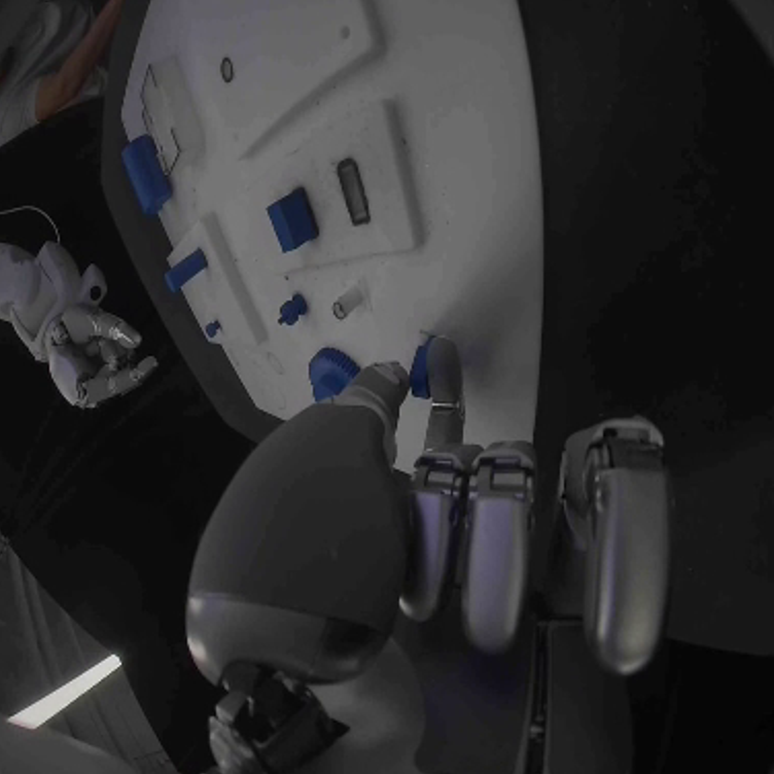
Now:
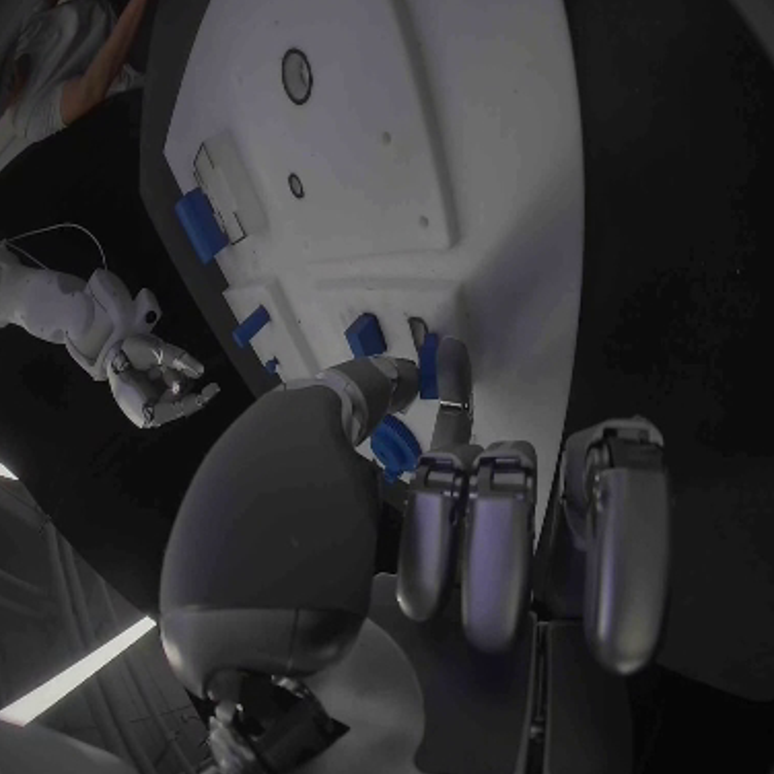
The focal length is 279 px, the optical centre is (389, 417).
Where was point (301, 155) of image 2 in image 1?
[234, 34]
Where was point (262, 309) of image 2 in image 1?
[199, 253]
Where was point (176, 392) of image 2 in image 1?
[112, 367]
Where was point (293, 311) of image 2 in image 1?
[230, 248]
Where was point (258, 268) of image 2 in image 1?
[197, 210]
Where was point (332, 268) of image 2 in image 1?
[262, 162]
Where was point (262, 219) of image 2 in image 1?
[199, 137]
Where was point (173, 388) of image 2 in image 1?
[110, 363]
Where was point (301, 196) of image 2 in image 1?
[231, 78]
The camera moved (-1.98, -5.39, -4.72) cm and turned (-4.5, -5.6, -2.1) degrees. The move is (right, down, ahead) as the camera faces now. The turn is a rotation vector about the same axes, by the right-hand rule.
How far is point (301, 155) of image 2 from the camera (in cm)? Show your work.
Match in image 1: (234, 34)
Lens distortion: too large to triangulate
Depth ≈ 11.5 cm
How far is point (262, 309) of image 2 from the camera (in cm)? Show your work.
Match in image 1: (199, 253)
Lens distortion: too large to triangulate
Depth ≈ 24.9 cm
